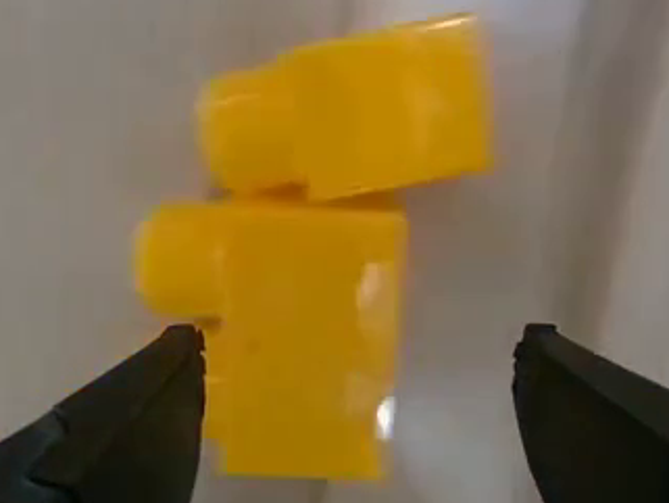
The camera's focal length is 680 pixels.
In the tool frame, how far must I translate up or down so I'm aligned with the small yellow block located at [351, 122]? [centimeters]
3.1 cm up.
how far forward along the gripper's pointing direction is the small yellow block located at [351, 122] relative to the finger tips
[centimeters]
Around 3.7 cm.
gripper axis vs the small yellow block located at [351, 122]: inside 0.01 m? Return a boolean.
False
